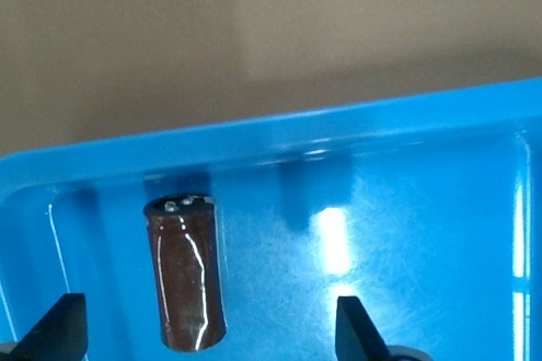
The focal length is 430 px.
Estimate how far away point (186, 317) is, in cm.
17.2
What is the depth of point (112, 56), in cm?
18.0
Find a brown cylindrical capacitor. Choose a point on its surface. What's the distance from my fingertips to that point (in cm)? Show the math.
Where the fingertips would meet: at (211, 319), depth ~ 16.4 cm
Brown cylindrical capacitor: at (185, 270), depth ~ 16.8 cm
Ahead = object depth - fingertip depth = 16.8 - 16.4 = 0.4 cm
Right of the fingertips ~ -1.0 cm
Down from the fingertips ~ -1.8 cm
Straight-line distance = sqrt(ahead**2 + right**2 + down**2) = sqrt(0.4**2 + (-1.0)**2 + (-1.8)**2) = 2.1 cm
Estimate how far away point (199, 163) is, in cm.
15.7
